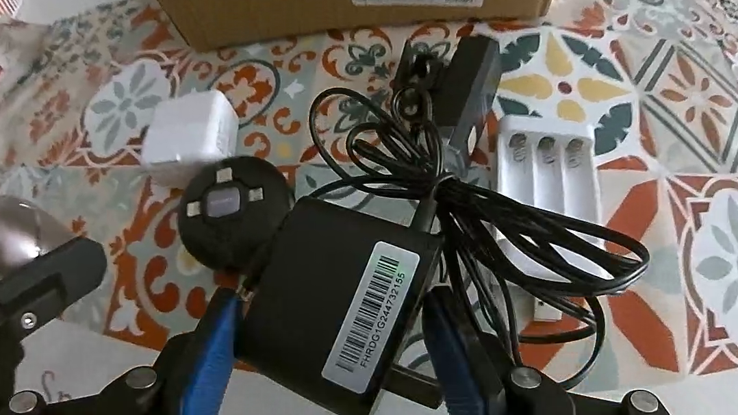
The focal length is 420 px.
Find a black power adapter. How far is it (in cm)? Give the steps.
Location: (339, 292)
Edges: (295, 392), (371, 216)
Span in the image = √((371 − 295)² + (392 − 216)²) = 192 px
Actual span ≈ 5.0 cm
Depth = focal length × actual span ÷ span in the image = 420 × 5.0 ÷ 192 = 10.9 cm
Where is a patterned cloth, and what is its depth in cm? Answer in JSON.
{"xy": [693, 181], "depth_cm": 15.5}
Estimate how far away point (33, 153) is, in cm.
27.5
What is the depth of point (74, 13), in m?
0.378
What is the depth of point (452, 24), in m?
0.231
